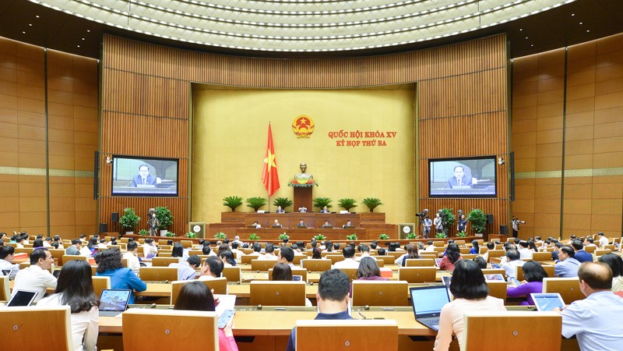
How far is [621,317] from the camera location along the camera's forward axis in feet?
7.64

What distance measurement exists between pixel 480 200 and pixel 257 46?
35.3 feet

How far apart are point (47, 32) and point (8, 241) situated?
7.89 meters

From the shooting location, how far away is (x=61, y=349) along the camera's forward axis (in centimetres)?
218

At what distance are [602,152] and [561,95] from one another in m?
2.70

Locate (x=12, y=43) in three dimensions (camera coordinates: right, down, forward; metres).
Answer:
(-10.99, -4.86, 15.72)

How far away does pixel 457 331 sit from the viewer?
2.37 m

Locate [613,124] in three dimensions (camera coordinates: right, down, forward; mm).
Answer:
(10933, -1848, 15477)

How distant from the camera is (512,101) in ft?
59.9

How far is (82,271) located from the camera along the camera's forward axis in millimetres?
2670

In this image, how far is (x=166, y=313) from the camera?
6.58ft

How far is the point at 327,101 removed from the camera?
18.9 m

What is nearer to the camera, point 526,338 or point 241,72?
point 526,338

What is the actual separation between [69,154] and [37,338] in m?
17.0

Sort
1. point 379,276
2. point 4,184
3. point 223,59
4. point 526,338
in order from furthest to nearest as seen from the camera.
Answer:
point 223,59
point 4,184
point 379,276
point 526,338

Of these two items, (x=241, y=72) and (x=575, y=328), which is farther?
(x=241, y=72)

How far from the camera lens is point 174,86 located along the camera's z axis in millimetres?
17297

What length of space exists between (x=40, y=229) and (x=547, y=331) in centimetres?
1781

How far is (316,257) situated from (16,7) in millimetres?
12985

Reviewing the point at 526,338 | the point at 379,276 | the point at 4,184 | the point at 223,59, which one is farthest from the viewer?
the point at 223,59

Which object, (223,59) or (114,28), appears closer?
(114,28)

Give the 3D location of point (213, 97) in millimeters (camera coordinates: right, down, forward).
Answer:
(-4293, -3438, 18766)

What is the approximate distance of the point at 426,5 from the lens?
1597 centimetres
